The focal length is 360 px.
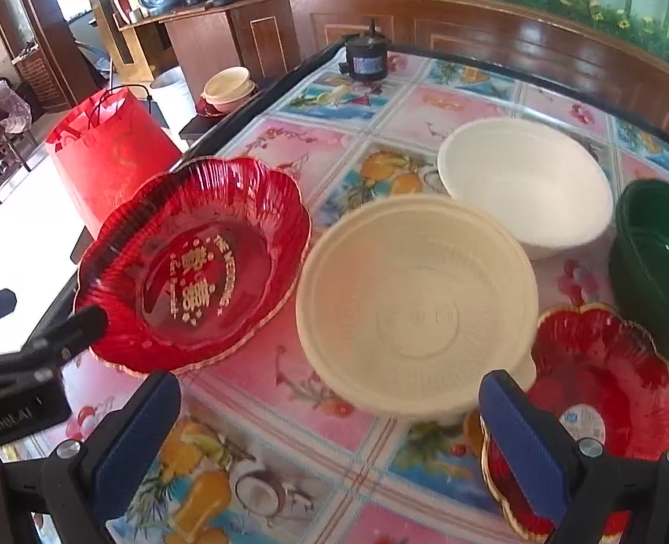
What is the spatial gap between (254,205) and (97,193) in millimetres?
435

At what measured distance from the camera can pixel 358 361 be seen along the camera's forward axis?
21.9cm

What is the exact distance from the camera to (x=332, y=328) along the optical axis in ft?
0.724

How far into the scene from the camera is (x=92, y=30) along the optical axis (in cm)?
262.2

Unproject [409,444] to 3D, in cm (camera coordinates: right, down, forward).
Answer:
(4.6, 10.5, 19.6)

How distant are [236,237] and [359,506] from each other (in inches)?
9.11

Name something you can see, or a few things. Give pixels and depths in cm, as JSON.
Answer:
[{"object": "black motor", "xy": [366, 56], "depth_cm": 41.3}, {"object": "cream bowl", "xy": [415, 305], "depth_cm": 24.6}, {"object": "large red plate", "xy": [195, 276], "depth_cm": 28.3}, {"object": "small red plate", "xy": [606, 392], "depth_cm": 18.5}]

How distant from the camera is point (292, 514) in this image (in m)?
0.177

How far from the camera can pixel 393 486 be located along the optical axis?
0.598 ft

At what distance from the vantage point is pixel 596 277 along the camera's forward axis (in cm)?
23.9

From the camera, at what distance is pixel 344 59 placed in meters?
0.499

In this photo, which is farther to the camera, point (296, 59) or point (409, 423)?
point (296, 59)

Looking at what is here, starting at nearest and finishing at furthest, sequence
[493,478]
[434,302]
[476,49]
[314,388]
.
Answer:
[493,478] < [314,388] < [434,302] < [476,49]

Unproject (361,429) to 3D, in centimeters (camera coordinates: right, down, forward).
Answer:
(1.7, 9.7, 20.5)

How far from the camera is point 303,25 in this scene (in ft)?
3.741

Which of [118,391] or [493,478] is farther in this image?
[118,391]

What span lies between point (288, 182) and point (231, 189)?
2.60 inches

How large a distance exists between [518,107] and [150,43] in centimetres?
197.6
